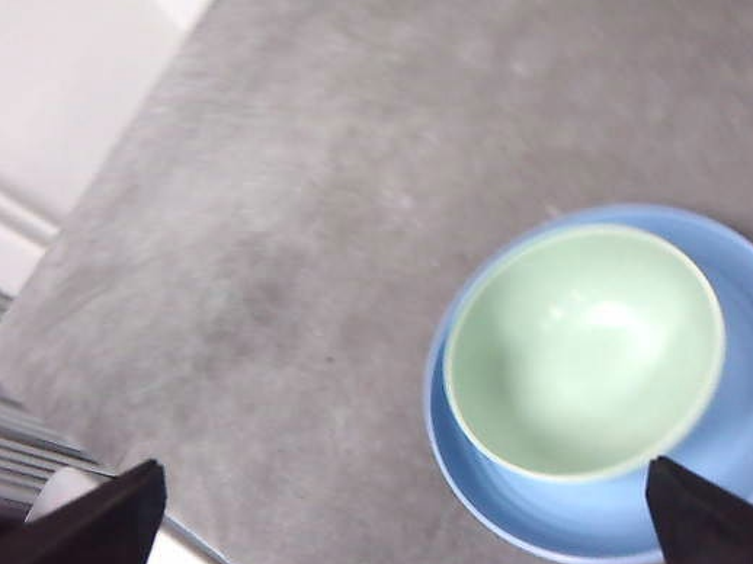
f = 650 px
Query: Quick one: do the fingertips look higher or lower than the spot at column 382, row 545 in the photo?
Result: higher
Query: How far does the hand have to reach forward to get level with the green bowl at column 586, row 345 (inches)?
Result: 9.6 in
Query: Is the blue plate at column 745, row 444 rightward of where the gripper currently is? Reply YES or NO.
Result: YES
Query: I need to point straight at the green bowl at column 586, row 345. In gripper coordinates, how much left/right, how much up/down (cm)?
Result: right by 10.4 cm, down by 7.7 cm
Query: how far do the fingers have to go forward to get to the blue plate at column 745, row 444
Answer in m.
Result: 0.170 m
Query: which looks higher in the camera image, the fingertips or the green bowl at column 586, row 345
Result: the green bowl at column 586, row 345
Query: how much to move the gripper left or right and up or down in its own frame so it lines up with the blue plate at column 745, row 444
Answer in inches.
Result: right by 6.4 in, down by 3.8 in
